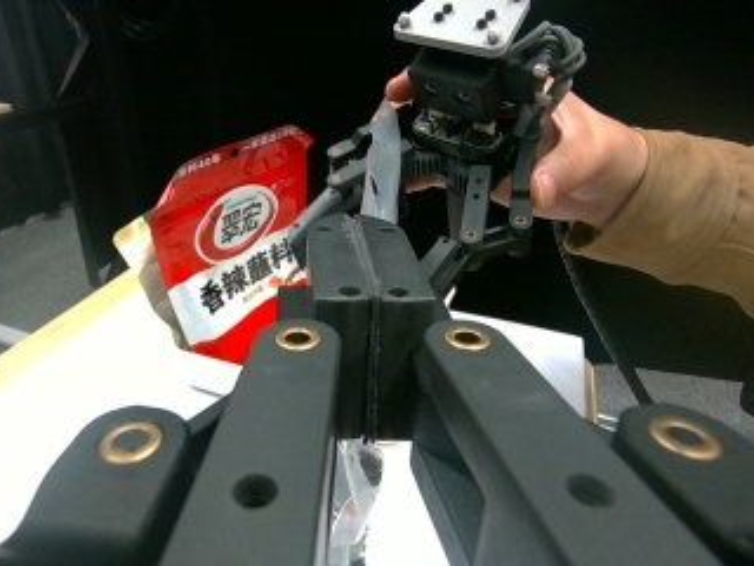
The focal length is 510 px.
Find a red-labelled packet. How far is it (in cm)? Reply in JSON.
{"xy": [232, 201], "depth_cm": 41.8}
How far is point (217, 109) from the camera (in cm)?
137.2
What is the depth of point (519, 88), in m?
0.24
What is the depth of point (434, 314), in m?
0.09
